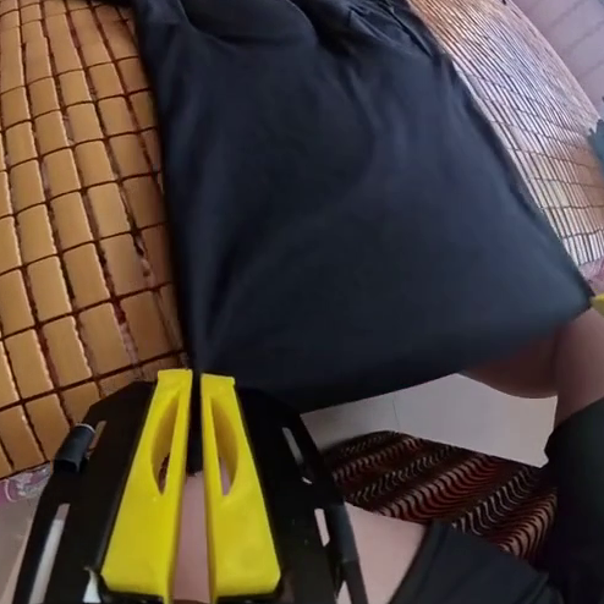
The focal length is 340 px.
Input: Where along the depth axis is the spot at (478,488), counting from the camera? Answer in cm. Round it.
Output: Maybe 47 centimetres.
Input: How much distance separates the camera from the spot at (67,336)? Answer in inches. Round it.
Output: Around 7 inches.
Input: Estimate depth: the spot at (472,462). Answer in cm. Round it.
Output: Depth: 55 centimetres.
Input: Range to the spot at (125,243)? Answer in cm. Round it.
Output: I'd say 22 centimetres.
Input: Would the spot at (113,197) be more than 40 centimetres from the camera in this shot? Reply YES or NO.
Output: NO
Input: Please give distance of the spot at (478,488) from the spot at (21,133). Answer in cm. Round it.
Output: Best guess: 71 centimetres.
